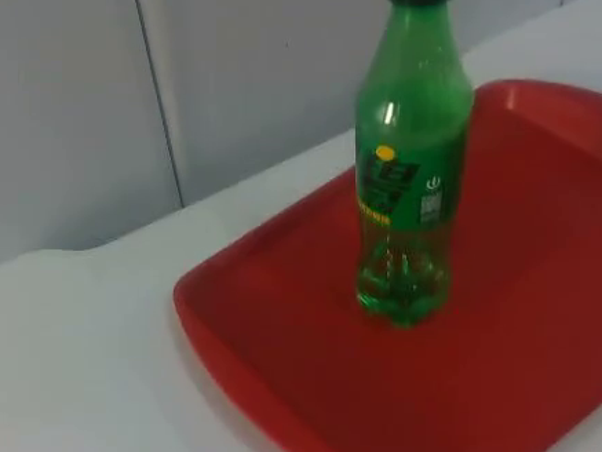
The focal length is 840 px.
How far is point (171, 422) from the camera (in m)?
0.55
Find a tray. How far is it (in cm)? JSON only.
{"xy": [548, 342], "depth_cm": 54.6}
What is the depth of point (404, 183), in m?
0.47
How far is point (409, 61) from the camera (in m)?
0.43
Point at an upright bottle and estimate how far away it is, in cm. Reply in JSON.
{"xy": [411, 161], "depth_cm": 45.5}
